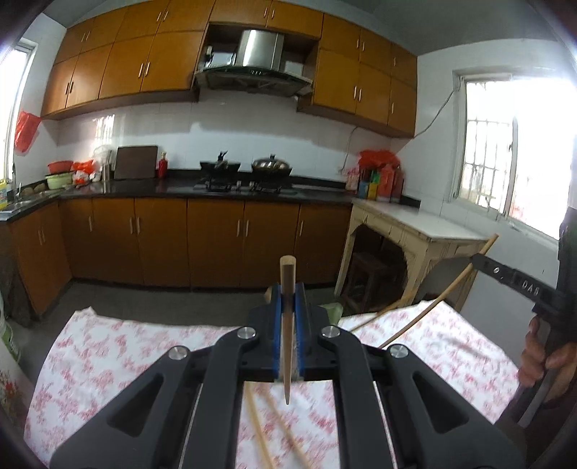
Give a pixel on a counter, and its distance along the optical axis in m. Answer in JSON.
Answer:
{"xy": [202, 188], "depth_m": 1.425}

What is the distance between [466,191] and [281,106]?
5.997 ft

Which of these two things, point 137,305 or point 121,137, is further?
point 121,137

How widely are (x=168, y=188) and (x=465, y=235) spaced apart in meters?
1.931

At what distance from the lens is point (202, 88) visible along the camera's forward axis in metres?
1.506

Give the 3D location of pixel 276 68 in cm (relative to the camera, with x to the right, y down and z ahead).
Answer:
(-9.2, -128.6, 135.0)

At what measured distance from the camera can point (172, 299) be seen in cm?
140.6

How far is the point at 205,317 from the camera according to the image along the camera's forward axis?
131.8 cm

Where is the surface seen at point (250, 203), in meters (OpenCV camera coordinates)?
(-0.245, -0.210, 1.422)

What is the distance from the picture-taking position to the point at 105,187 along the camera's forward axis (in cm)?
124.6

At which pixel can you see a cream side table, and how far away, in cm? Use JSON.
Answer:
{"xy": [414, 231], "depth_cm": 97.3}

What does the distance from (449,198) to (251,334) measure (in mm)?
2038

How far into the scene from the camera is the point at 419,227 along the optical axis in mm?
1014

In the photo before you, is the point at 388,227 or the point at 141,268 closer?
the point at 388,227

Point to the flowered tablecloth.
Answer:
[108, 354]

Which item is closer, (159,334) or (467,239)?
(159,334)

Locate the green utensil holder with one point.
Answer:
(333, 310)

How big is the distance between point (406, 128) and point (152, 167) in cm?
236.4

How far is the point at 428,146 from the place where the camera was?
1649 millimetres

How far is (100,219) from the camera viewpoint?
1135 mm

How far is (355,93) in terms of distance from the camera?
1.508 m

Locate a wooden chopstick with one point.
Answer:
(287, 324)
